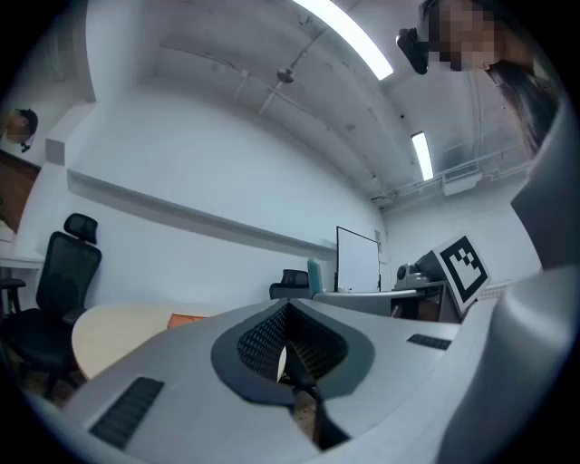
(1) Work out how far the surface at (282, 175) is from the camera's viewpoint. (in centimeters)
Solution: around 153.9 cm
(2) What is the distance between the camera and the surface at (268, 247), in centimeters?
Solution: around 138.2 cm
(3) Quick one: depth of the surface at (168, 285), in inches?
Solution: around 31.2 in
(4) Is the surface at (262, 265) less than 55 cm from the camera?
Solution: no
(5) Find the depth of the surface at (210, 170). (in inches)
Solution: around 41.1 in
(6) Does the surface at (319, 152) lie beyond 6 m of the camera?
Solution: no
